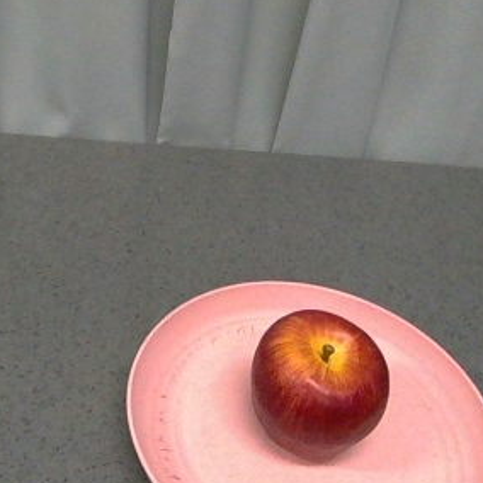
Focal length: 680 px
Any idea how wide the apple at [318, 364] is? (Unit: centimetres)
7.7 cm
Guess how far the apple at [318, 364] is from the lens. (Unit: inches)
15.0 in
